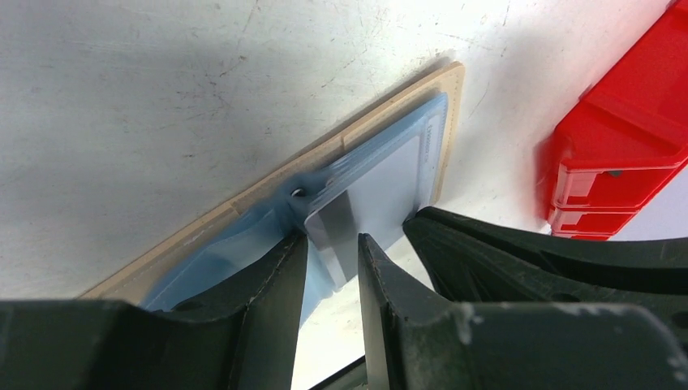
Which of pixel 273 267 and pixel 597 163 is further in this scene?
pixel 597 163

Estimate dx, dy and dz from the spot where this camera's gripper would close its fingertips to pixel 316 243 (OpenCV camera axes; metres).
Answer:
(-0.006, 0.002, 0.002)

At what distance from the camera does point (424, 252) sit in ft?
0.603

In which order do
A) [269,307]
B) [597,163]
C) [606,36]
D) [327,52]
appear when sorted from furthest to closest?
[597,163]
[606,36]
[327,52]
[269,307]

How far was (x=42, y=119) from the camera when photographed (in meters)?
0.070

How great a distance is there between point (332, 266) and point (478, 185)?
139mm

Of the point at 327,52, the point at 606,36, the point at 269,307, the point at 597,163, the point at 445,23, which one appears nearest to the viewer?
the point at 269,307

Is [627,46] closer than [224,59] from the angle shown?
No

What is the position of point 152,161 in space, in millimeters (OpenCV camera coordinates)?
(-49, -10, 90)

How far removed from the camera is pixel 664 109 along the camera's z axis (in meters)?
0.247

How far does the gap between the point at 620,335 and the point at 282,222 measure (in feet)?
0.382

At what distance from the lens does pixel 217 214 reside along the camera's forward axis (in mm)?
115

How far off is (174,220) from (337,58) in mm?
70

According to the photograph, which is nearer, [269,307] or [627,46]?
[269,307]

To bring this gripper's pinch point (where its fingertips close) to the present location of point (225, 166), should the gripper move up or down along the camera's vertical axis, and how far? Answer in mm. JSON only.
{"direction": "up", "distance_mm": 27}

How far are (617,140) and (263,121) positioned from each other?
272mm

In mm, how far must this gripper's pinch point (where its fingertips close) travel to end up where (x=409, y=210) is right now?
60

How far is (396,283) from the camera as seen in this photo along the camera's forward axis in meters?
0.089

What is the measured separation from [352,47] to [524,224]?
1.444 ft

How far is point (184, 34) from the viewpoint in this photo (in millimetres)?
76

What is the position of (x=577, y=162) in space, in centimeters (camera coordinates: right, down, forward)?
(17.7, -2.8, 26.2)

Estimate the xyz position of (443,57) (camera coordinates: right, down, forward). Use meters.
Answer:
(0.040, -0.056, 0.137)

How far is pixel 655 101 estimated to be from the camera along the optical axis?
0.826ft

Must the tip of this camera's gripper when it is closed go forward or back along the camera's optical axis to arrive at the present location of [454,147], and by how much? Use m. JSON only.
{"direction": "forward", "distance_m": 0.044}

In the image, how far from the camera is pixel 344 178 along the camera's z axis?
0.440 ft

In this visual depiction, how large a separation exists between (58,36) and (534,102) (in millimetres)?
240

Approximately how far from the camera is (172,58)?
0.256 feet
